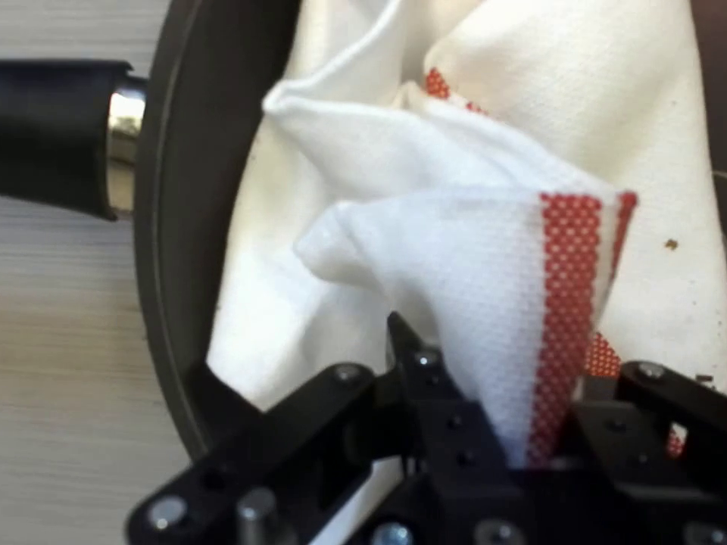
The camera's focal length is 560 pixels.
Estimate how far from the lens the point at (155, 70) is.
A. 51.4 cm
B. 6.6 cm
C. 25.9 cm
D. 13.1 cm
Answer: D.
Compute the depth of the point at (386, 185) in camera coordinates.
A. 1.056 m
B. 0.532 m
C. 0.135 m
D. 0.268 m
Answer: C.
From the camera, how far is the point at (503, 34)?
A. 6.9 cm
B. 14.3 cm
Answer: B.
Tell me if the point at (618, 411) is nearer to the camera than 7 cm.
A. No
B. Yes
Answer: A.
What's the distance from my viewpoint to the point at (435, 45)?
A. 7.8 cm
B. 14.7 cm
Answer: B.
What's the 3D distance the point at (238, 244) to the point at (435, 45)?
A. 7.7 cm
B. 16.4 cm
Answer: A.
